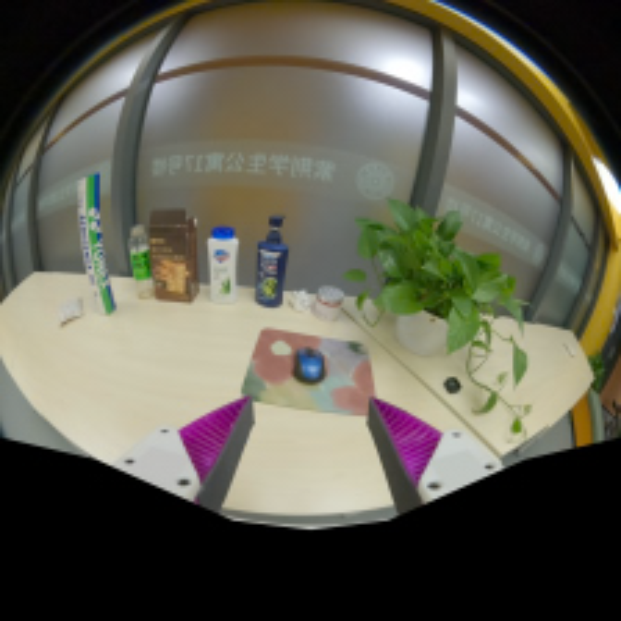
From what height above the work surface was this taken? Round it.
Approx. 37 cm
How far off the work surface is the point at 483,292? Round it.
Approx. 23 cm
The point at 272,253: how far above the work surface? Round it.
Approx. 16 cm
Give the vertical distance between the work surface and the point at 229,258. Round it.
Approx. 13 cm
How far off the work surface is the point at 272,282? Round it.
Approx. 8 cm
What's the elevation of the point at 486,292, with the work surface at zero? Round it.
Approx. 23 cm
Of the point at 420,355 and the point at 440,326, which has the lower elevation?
The point at 420,355
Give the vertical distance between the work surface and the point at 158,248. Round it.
Approx. 16 cm
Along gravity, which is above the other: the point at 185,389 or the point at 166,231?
The point at 166,231
